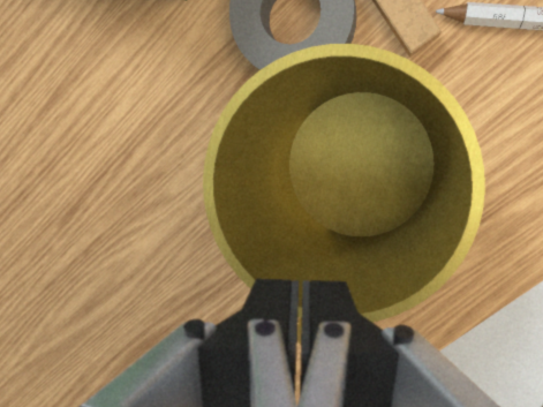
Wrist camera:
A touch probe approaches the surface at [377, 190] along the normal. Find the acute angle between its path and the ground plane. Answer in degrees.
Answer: ~90 degrees
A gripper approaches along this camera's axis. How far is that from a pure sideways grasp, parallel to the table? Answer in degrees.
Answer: ~73 degrees
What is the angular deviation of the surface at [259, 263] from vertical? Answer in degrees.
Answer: ~0 degrees
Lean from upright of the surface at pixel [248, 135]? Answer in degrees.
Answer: ~0 degrees
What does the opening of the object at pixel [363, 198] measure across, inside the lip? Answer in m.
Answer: ~0.08 m
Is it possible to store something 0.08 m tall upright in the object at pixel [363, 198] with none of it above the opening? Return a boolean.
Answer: true
